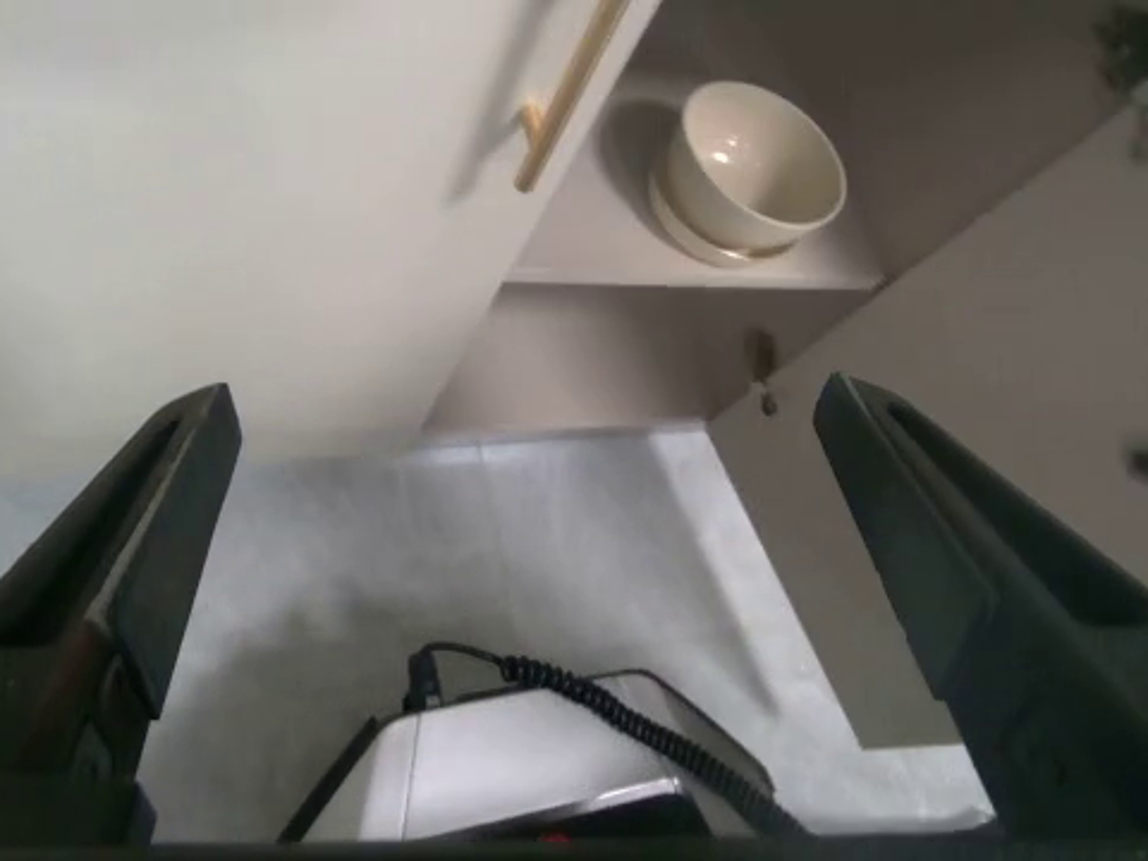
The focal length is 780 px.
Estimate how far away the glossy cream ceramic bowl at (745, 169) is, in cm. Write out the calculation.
True size ≈ 13.8 cm
Opposite edges: (676, 134), (836, 215)
Size in the image = √((836 − 676)² + (215 − 134)²) = 179 px
Depth = focal length × true size ÷ size in the image = 780 × 13.8 ÷ 179 = 60.1 cm
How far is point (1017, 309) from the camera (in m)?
0.577
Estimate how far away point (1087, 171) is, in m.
0.519
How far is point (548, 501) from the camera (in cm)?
95.7
